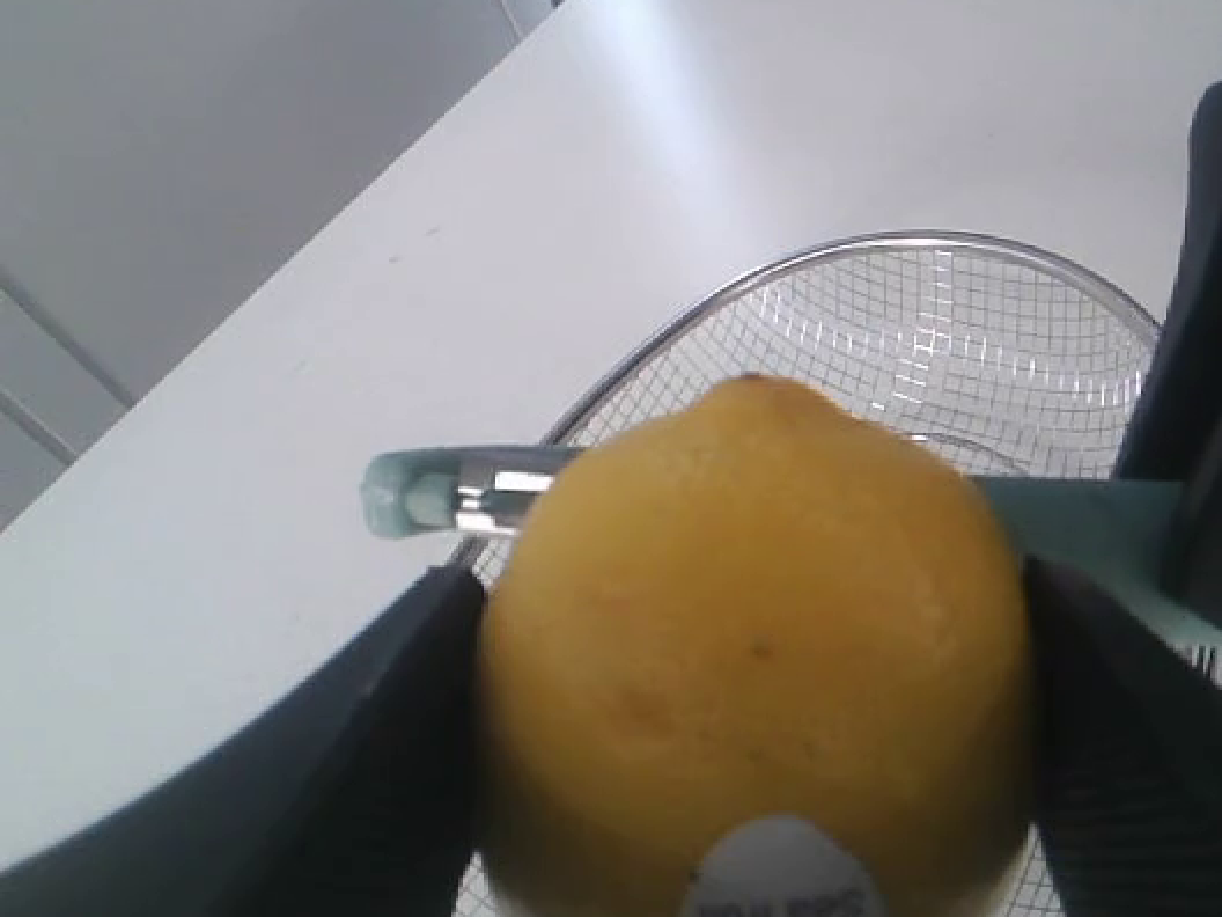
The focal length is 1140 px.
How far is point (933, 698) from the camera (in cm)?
8.8
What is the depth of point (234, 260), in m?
0.959
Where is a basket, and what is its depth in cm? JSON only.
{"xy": [980, 346], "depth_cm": 37.7}
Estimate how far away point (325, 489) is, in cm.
47.4
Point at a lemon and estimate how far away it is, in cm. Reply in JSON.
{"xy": [757, 670], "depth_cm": 8.6}
